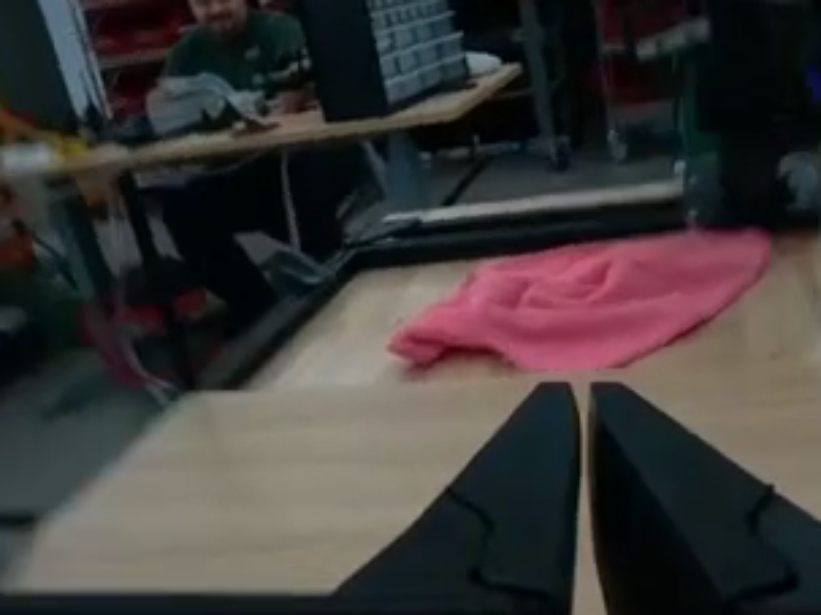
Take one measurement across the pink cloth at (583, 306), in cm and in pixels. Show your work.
True size ~ 24.9 cm
Opposite edges: (402, 329), (746, 287)
Size in pixels = sqrt((746 - 402)**2 + (329 - 287)**2) = 347 px
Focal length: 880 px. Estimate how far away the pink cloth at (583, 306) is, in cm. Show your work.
Depth = focal length * true size / size in pixels = 880 * 24.9 / 347 = 63.1 cm
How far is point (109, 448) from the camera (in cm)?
266.3
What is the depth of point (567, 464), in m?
0.080
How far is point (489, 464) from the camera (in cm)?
8.1
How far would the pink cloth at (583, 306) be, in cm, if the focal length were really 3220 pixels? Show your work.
Depth = focal length * true size / size in pixels = 3220 * 24.9 / 347 = 231.1 cm
